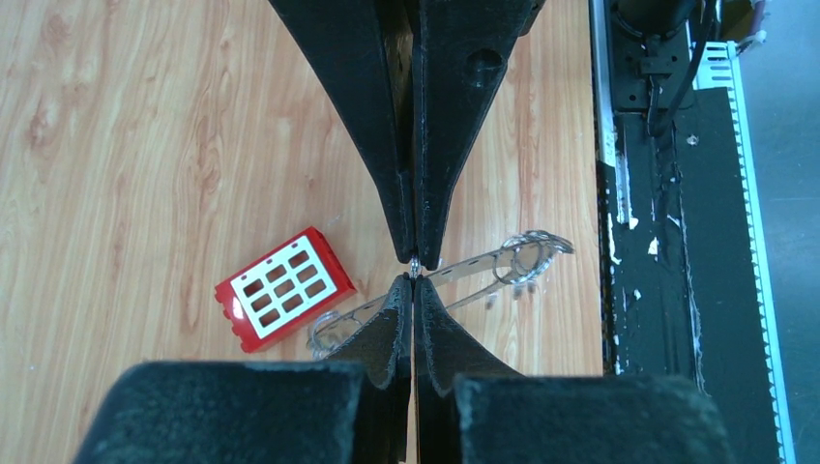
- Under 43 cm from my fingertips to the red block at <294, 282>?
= Yes.
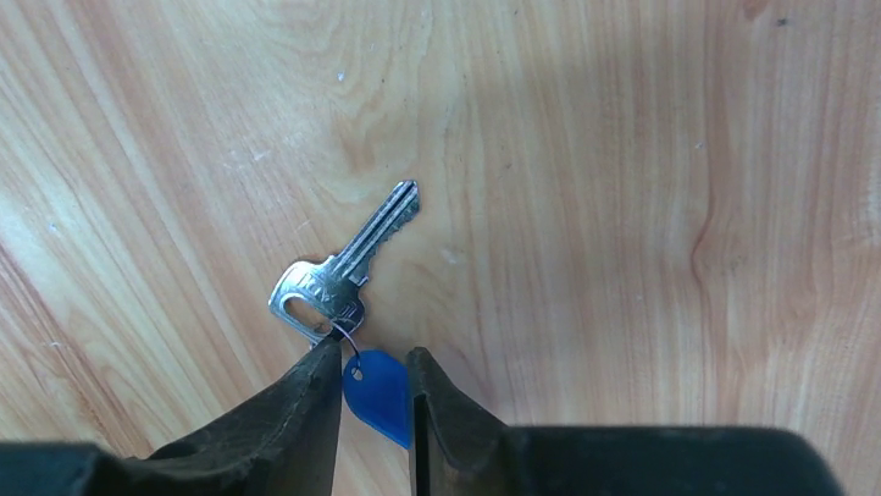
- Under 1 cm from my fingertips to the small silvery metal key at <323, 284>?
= No.
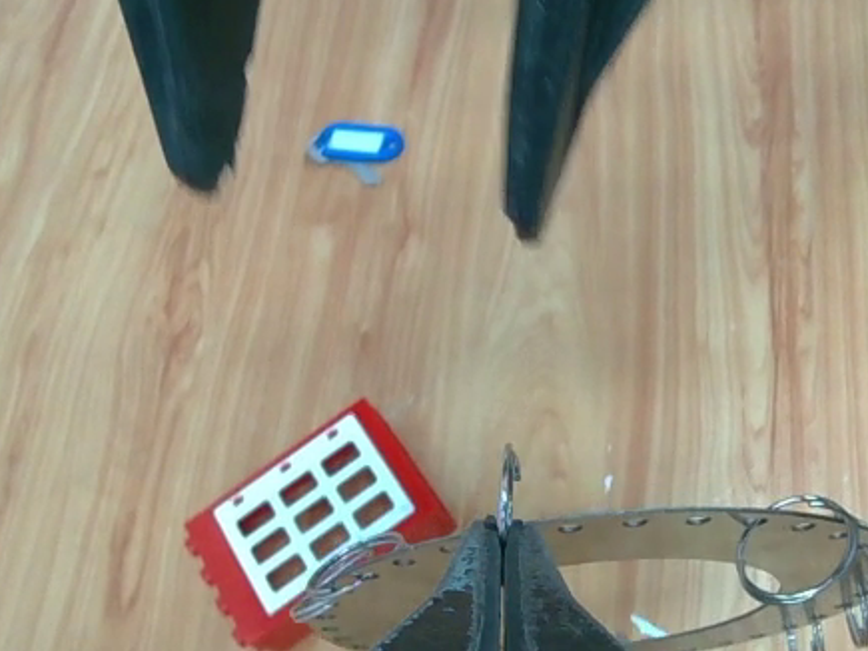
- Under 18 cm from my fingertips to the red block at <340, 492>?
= No.
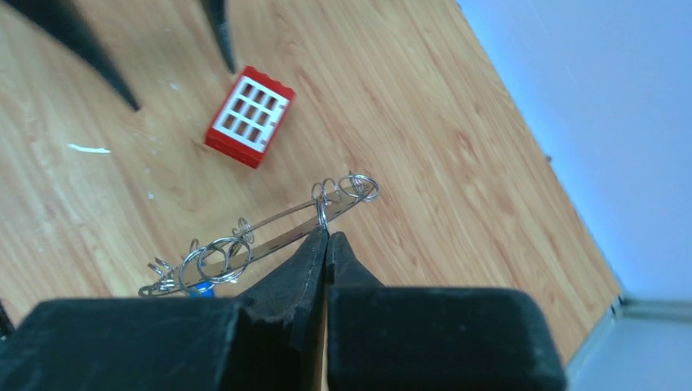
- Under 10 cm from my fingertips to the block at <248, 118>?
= No.
